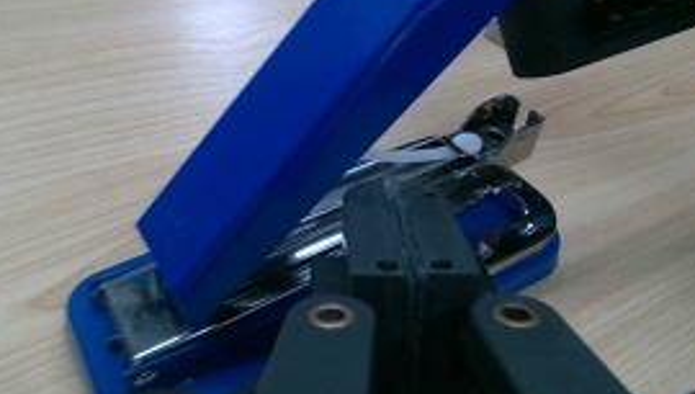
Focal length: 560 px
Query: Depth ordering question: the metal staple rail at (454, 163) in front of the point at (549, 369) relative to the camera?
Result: No
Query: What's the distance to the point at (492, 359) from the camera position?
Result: 63 mm
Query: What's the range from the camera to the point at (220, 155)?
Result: 112 mm
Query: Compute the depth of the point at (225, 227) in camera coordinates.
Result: 107 mm
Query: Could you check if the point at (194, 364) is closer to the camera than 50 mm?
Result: No
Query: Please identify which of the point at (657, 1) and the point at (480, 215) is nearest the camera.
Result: The point at (657, 1)
